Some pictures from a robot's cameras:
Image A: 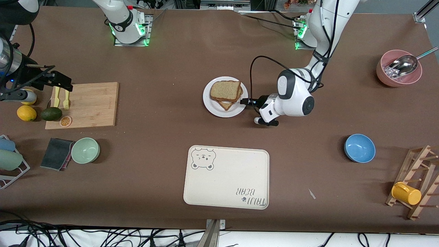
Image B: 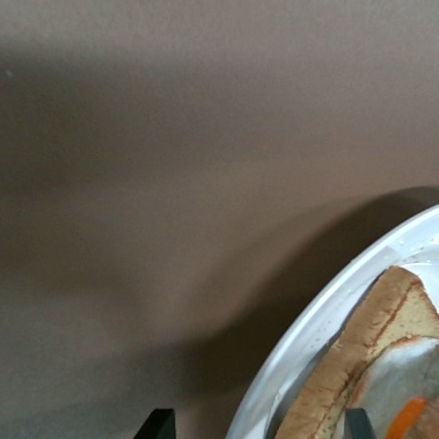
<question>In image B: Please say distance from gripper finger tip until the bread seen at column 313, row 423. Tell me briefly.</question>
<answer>The separation between the fingertips and the bread seen at column 313, row 423 measures 4.0 centimetres.</answer>
